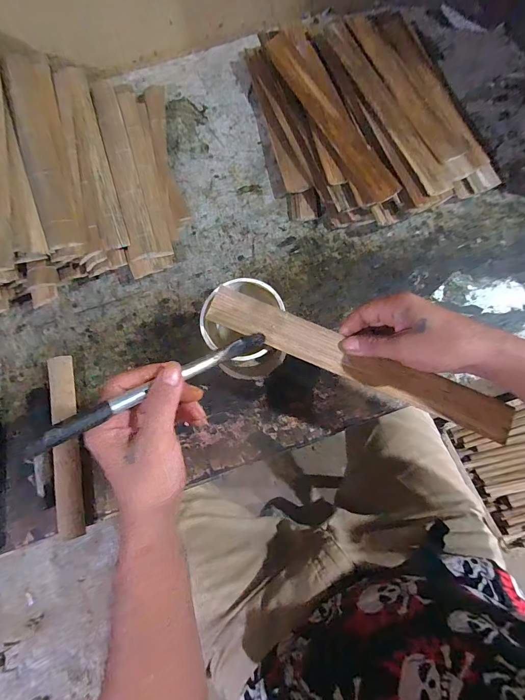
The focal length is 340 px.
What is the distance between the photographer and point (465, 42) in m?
0.613

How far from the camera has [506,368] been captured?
27.6cm

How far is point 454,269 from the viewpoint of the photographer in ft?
1.661

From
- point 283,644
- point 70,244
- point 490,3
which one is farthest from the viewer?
point 490,3

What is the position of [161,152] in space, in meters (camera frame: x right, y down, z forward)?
(-0.169, -0.331, 0.563)

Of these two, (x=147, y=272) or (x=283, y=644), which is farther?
(x=147, y=272)

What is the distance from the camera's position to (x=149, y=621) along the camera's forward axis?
0.250 m

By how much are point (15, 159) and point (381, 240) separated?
0.538 m

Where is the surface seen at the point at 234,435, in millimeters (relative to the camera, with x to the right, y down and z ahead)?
(-37, 114, 446)

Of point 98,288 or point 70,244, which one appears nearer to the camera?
point 70,244

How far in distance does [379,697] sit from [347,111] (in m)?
0.684

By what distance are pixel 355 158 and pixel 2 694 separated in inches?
53.64

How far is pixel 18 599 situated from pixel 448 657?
41.56 inches

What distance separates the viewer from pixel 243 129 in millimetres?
591

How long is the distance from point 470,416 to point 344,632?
0.820ft

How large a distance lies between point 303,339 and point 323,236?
249 millimetres

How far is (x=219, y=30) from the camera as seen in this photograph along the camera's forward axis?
61.6cm

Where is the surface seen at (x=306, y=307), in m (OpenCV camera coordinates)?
(0.065, -0.062, 0.497)

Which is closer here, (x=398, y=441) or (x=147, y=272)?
(x=147, y=272)

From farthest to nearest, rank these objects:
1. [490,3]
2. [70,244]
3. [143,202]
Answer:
1. [490,3]
2. [143,202]
3. [70,244]

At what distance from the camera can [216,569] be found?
1.569 ft

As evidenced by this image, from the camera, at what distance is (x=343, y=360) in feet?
1.156

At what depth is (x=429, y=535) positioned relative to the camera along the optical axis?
0.422m
